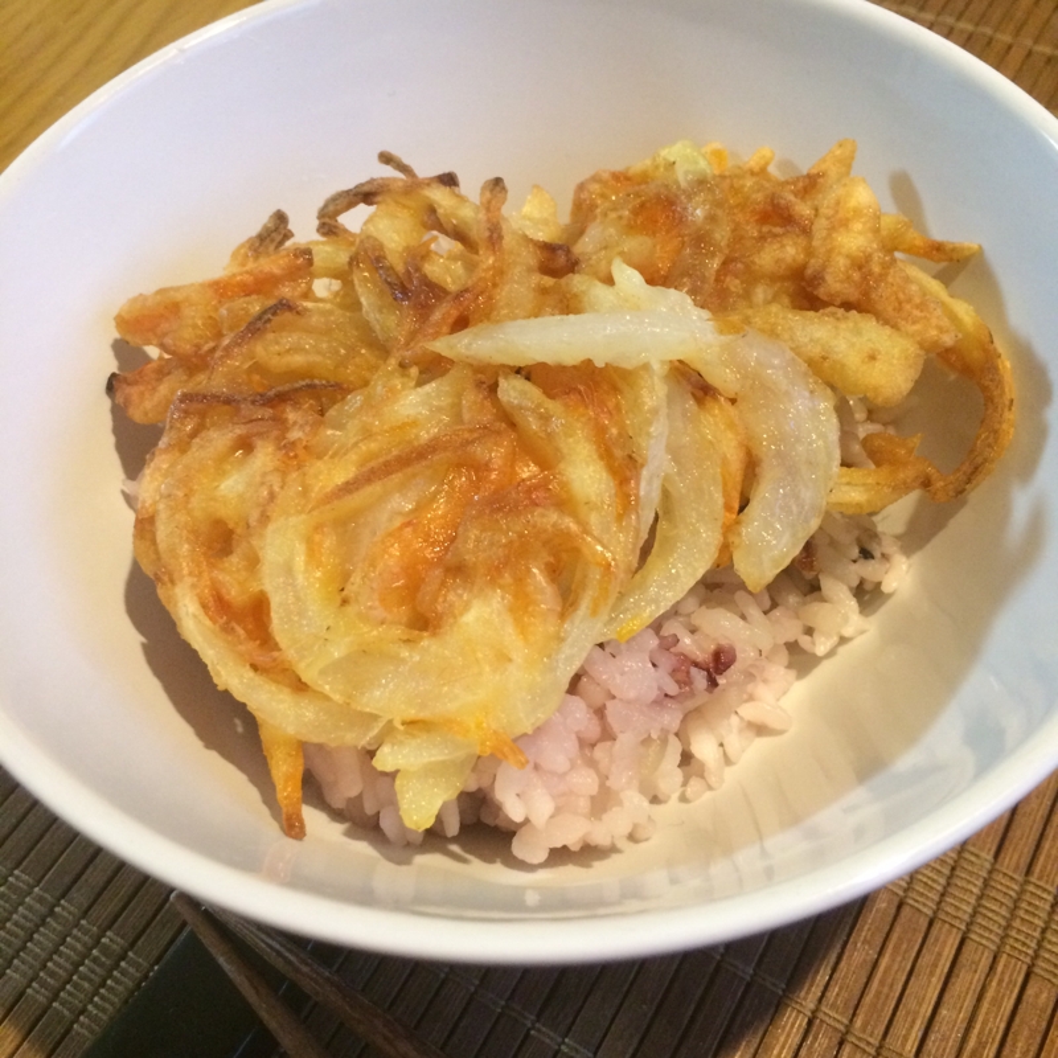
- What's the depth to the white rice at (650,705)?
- 23.8 centimetres
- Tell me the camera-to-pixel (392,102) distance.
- 28.7 centimetres
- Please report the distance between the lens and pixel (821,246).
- 24.6 centimetres
